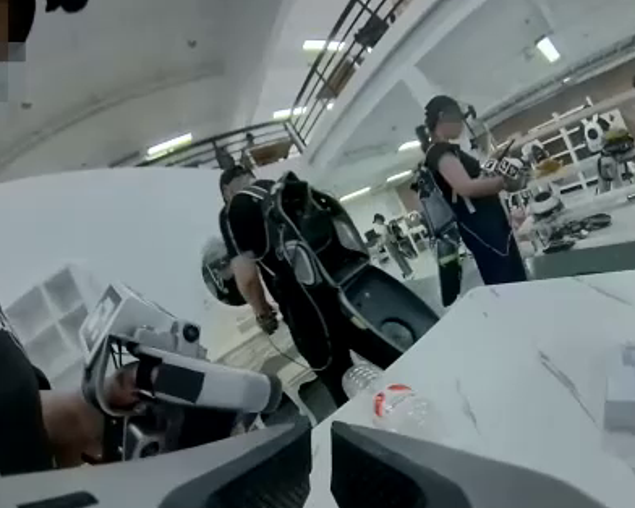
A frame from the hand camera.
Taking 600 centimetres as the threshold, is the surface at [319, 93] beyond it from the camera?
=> no
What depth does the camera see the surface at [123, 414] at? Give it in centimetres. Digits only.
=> 13.8
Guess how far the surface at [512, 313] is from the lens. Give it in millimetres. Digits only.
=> 368
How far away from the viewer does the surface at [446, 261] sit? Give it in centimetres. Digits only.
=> 128.0
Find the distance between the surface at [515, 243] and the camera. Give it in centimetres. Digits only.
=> 115.0
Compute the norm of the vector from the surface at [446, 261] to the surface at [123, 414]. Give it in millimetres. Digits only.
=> 1440
